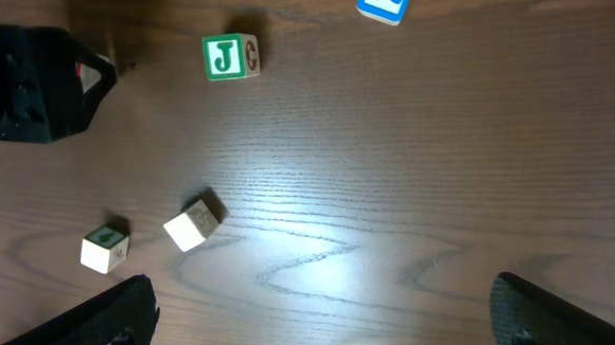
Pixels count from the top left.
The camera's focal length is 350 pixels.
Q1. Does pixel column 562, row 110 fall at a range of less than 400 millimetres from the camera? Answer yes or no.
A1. Yes

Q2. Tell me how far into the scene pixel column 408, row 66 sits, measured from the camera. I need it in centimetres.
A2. About 24.5 centimetres

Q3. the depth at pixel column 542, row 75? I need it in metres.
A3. About 0.229 metres

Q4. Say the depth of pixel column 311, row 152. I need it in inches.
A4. About 11.1 inches

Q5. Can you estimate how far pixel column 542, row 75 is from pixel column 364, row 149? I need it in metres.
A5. About 0.132 metres

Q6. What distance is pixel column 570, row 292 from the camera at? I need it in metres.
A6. About 0.274 metres

